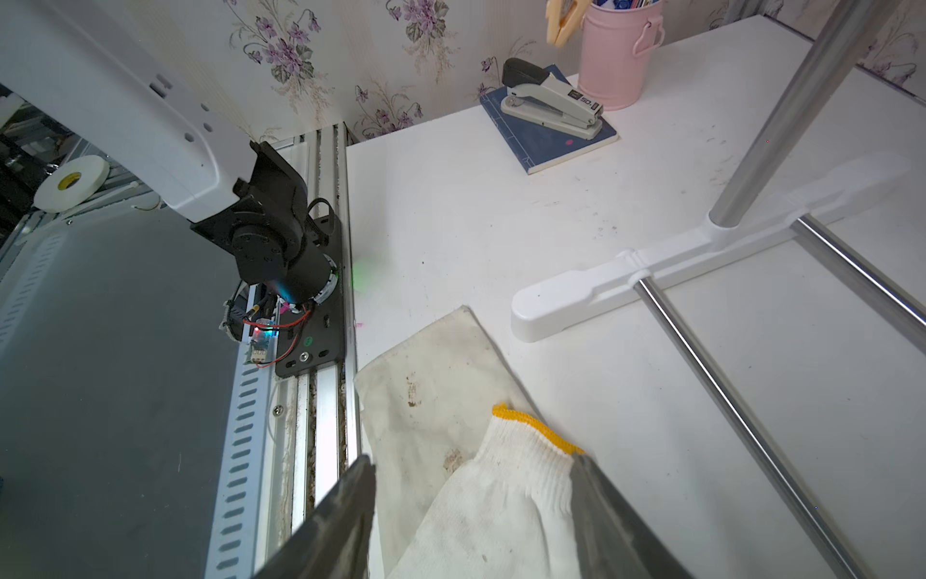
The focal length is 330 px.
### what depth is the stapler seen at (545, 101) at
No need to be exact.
17 in

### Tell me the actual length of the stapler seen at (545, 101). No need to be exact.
6 in

